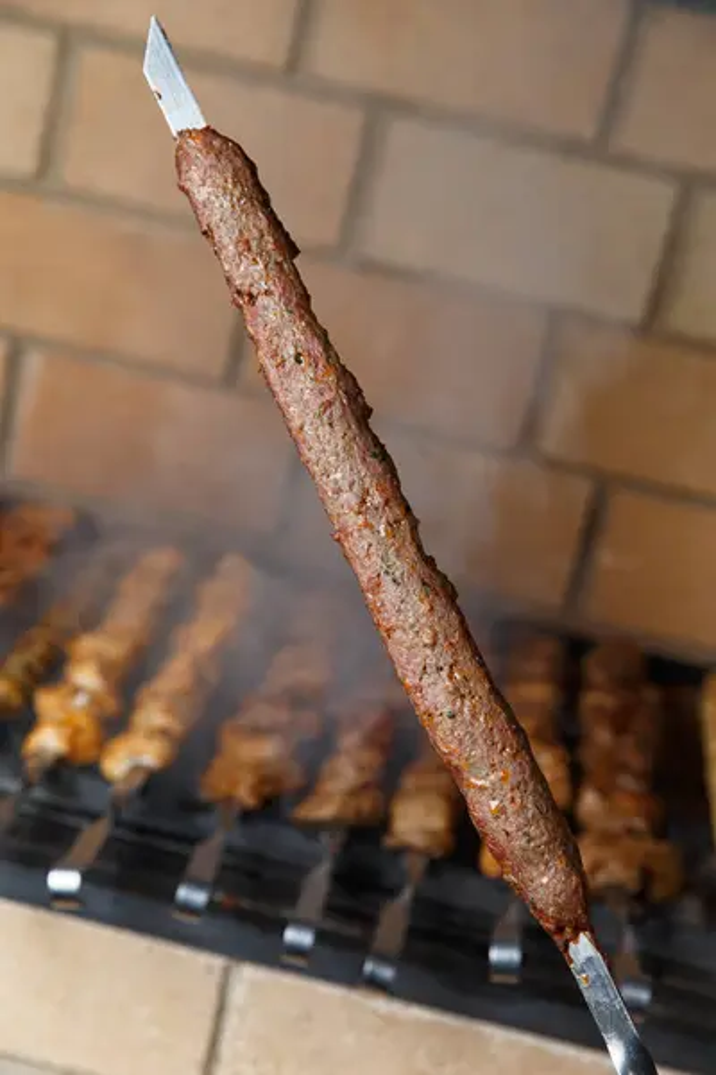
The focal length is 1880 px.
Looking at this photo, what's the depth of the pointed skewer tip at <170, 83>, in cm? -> 74.9 centimeters
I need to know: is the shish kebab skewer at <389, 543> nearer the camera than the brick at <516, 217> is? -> Yep
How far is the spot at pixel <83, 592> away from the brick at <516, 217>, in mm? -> 405 millimeters
